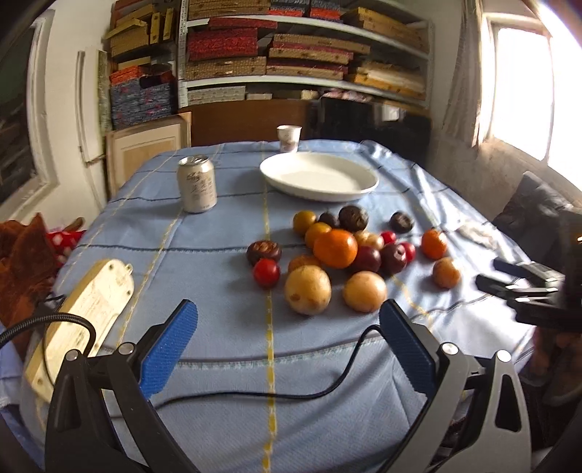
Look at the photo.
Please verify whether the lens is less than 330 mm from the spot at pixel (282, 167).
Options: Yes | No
No
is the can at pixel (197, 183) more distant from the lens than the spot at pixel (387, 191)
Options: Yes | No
No
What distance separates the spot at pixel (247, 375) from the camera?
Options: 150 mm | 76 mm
150 mm
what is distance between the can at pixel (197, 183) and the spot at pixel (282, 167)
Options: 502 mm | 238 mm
238 mm
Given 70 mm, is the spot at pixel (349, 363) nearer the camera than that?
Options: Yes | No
No
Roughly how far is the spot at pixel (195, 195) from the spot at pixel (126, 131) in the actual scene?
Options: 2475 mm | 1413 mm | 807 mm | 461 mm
1413 mm
